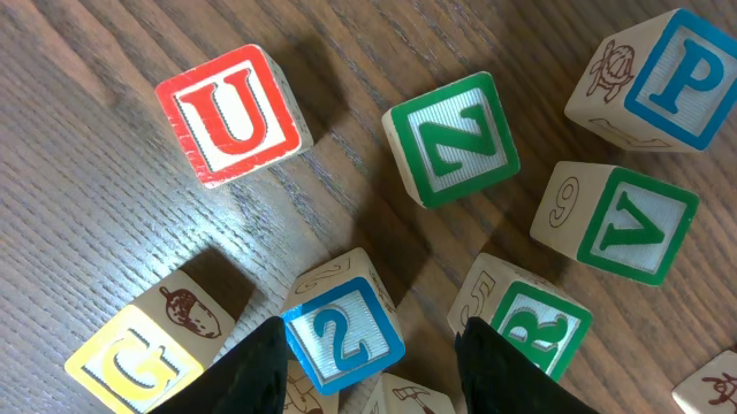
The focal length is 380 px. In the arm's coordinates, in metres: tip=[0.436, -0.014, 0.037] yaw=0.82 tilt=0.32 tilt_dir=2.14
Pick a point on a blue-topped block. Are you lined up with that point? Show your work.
Blue-topped block: pixel (339, 312)
Spot straight below the gripper: (364, 316)
Gap right in the image ≈ -0.007 m
Gap up in the image ≈ 0.000 m
Image right, in the arm's axes = (cos(yaw), sin(yaw)) = (cos(0.82), sin(0.82)) = (0.682, 0.731)
Image up, in the arm's axes = (-sin(yaw), cos(yaw)) = (-0.731, 0.682)
Move = gap right × image right + gap up × image up = -0.007 × (0.682, 0.731) + 0.000 × (-0.731, 0.682) = (-0.005, -0.005) m
New position = tip + move = (0.436, -0.014) + (-0.005, -0.005) = (0.431, -0.019) m
Length of the move = √((-0.005)² + (-0.005)²) = 0.007 m
Lined up (within 0.02 m)? 0.007 < 0.02, so yes
